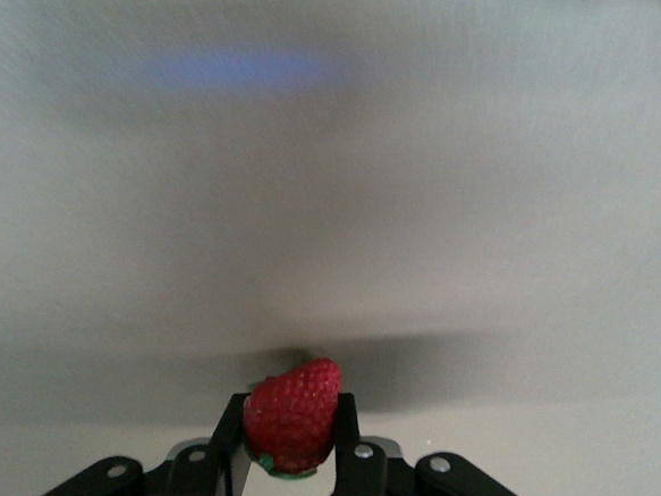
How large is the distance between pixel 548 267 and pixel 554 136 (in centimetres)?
4.0

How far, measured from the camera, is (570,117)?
112 mm

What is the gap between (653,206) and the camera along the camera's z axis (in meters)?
0.123

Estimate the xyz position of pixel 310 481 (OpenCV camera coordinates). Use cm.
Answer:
(-0.9, 10.1, 18.7)

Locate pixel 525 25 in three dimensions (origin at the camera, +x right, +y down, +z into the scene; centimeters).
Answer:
(4.4, -5.1, 10.1)

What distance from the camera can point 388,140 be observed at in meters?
0.114

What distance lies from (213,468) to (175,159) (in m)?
0.081

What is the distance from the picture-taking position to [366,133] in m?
0.113

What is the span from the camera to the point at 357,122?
11.2 centimetres

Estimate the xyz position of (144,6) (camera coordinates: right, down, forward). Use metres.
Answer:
(-0.042, -0.055, 0.099)

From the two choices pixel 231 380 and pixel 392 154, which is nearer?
pixel 392 154

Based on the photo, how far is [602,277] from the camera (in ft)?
0.443

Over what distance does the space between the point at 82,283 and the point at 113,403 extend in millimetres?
55

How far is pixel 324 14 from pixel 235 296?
0.275ft

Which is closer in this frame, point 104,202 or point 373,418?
point 104,202

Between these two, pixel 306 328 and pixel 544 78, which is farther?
pixel 306 328

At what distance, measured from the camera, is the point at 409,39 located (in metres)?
0.103

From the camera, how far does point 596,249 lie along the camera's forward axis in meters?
0.130

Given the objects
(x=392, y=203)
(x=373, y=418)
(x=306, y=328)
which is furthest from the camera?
(x=373, y=418)

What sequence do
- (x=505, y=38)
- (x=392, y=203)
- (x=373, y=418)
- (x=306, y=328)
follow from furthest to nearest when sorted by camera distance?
(x=373, y=418), (x=306, y=328), (x=392, y=203), (x=505, y=38)

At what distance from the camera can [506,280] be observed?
0.445 ft

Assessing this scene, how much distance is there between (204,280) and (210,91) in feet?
0.187

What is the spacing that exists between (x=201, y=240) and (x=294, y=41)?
6.0 cm
